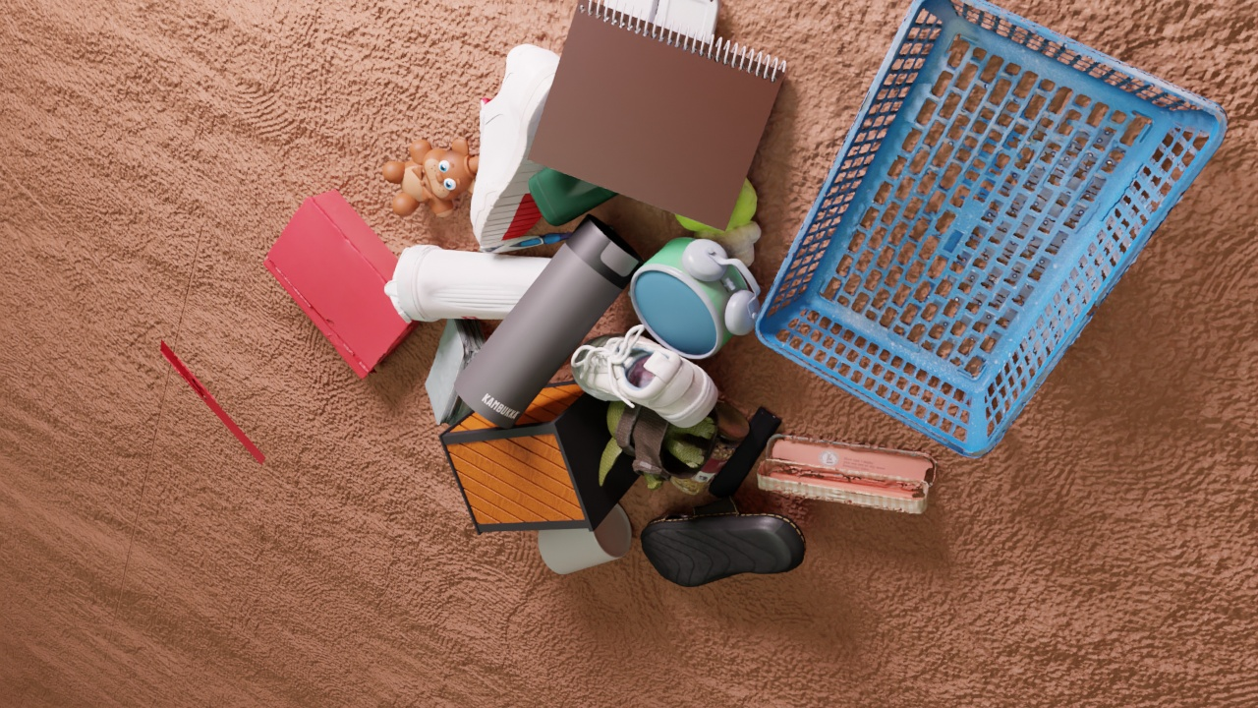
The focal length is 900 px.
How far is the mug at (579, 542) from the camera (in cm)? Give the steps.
Endpoints: (541, 556), (631, 525)
True size ≈ 12.6 cm
Size in pixels = sqrt((631 - 541)^2 + (556 - 525)^2) = 95 px
Depth = focal length * true size / size in pixels = 900 * 12.6 / 95 = 119.4 cm
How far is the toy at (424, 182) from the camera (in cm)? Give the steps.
Endpoints: (382, 170), (477, 170)
True size ≈ 11.3 cm
Size in pixels = 477 - 382 = 95 px
Depth = focal length * true size / size in pixels = 900 * 11.3 / 95 = 107.1 cm
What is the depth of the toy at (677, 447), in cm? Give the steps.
Endpoints: (641, 330), (641, 473)
True size ≈ 16.1 cm
Size in pixels = 473 - 330 = 143 px
Depth = focal length * true size / size in pixels = 900 * 16.1 / 143 = 101.3 cm
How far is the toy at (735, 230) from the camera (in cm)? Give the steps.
Endpoints: (681, 225), (754, 188)
True size ≈ 8.6 cm
Size in pixels = sqrt((754 - 681)^2 + (225 - 188)^2) = 82 px
Depth = focal length * true size / size in pixels = 900 * 8.6 / 82 = 94.4 cm
